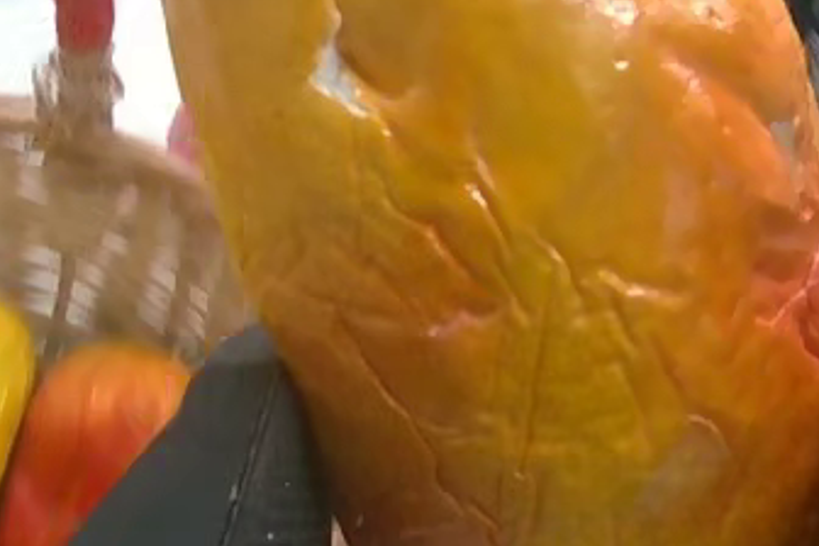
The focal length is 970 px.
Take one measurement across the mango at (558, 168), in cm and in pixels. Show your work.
Actual span ≈ 4.7 cm
Edges: (242, 278), (808, 82)
Span in pixels = √((808 − 242)² + (278 − 82)²) = 599 px
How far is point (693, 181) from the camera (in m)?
0.067
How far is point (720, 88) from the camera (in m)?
0.069
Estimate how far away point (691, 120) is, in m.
0.067
